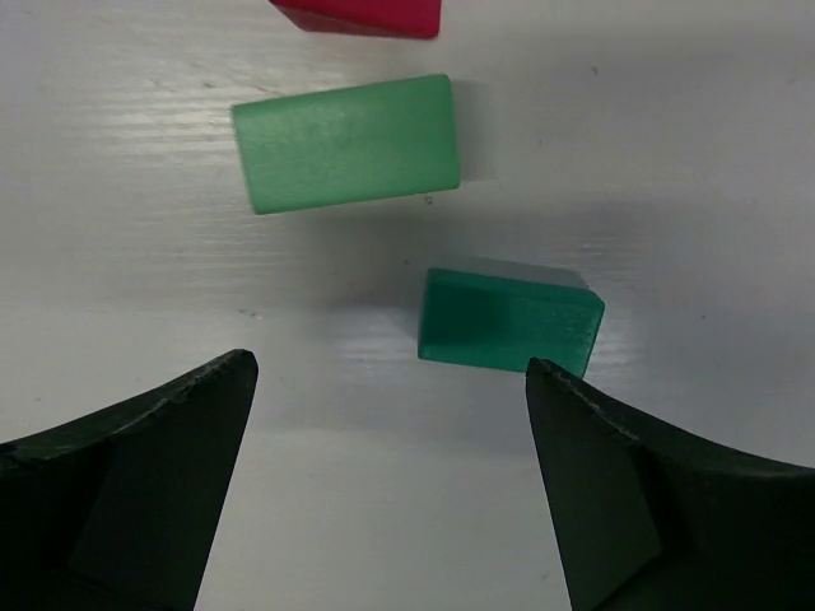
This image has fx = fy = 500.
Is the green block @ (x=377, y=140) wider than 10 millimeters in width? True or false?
True.
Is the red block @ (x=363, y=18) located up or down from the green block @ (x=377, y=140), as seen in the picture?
Up.
